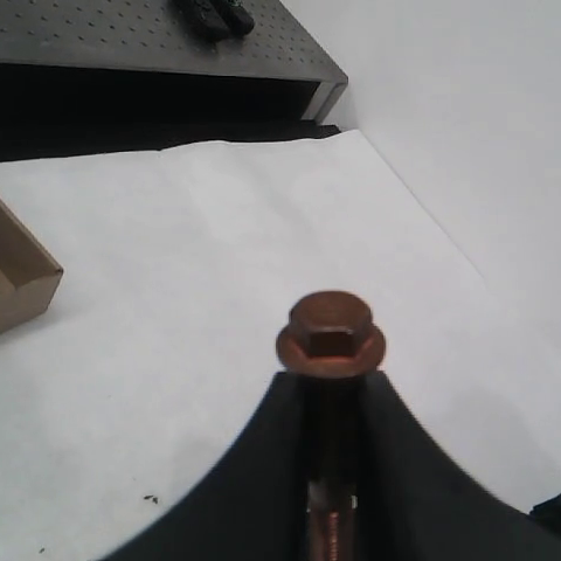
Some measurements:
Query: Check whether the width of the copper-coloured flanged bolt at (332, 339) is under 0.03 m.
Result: Yep
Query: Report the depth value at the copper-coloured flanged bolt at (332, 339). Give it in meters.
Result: About 0.103 m.
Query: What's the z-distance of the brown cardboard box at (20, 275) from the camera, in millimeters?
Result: It's roughly 413 mm from the lens.
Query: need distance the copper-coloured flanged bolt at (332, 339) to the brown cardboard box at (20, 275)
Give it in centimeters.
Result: Roughly 37.8 cm in a straight line.
